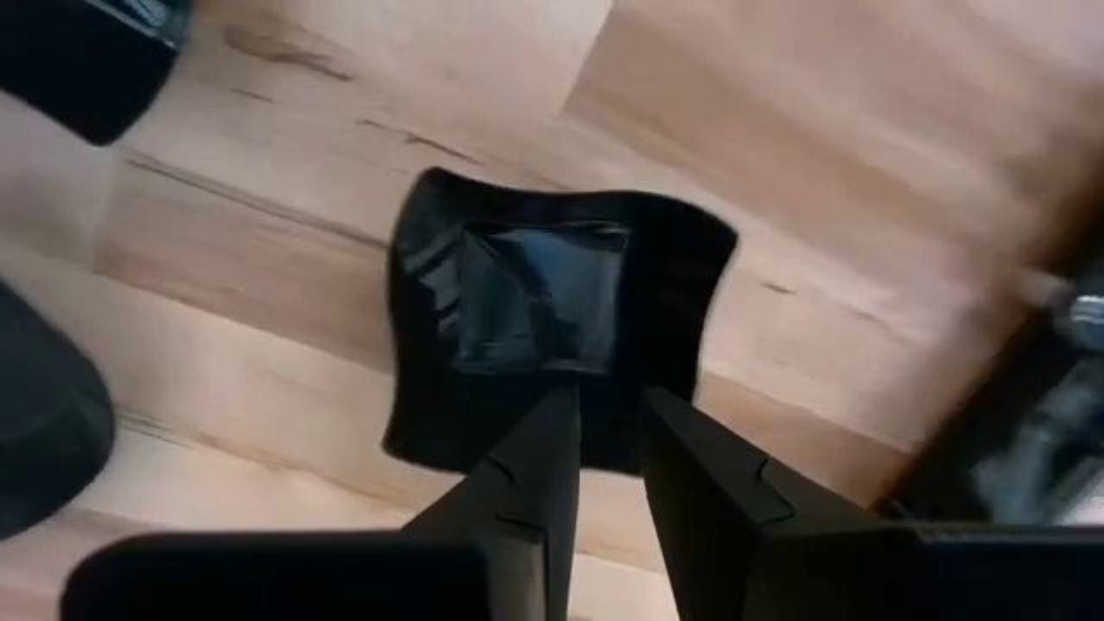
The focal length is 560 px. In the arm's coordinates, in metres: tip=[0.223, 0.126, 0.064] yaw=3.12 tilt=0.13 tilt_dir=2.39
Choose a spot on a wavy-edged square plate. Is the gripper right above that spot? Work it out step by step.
Wavy-edged square plate: pixel (551, 311)
Spot straight below the gripper: (575, 269)
Error right in the image ~ -0.009 m
Error up in the image ~ -0.014 m
Image right, in the arm's axes = (cos(yaw), sin(yaw)) = (cos(3.12), sin(3.12)) = (-1.000, 0.022)
Image up, in the arm's axes = (-sin(yaw), cos(yaw)) = (-0.022, -1.000)
Move = error right * image right + error up * image up = -0.009 * (-1.000, 0.022) + (-0.014) * (-0.022, -1.000) = (0.009, 0.014) m
Target = tip + move = (0.223, 0.126) + (0.009, 0.014) = (0.232, 0.140) m
Length of the move = sqrt(0.009**2 + 0.014**2) = 0.017 m
Lined up (within 0.02 m)? 0.017 < 0.02, so yes
